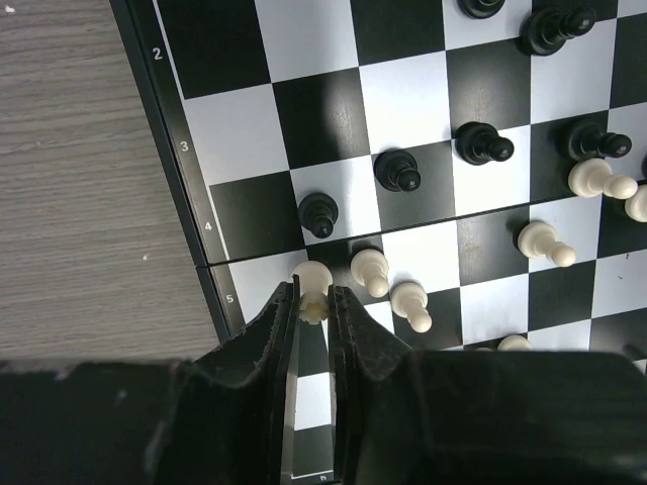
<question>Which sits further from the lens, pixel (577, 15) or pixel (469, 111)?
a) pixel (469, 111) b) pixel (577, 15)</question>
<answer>a)</answer>
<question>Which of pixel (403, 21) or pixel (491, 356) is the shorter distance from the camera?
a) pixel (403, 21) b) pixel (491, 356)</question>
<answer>b)</answer>
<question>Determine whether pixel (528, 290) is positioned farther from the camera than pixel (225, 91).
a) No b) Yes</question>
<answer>b)</answer>
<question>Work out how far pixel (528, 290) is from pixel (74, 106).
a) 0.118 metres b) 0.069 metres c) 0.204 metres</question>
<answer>c)</answer>
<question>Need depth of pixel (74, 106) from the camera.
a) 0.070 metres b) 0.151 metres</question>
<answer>b)</answer>
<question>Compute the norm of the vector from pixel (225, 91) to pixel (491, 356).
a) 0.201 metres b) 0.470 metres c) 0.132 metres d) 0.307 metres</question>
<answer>c)</answer>
